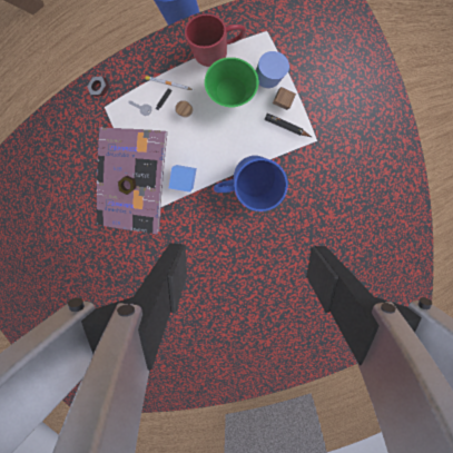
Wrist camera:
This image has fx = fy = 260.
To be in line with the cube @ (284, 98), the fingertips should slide 9.2 cm to the right.
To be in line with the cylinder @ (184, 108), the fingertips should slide 8.8 cm to the left.
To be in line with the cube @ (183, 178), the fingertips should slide 9.1 cm to the left.
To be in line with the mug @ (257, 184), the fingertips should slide 4.9 cm to the right.
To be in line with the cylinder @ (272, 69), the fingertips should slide 6.3 cm to the right.
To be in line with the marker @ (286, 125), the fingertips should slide 10.0 cm to the right.
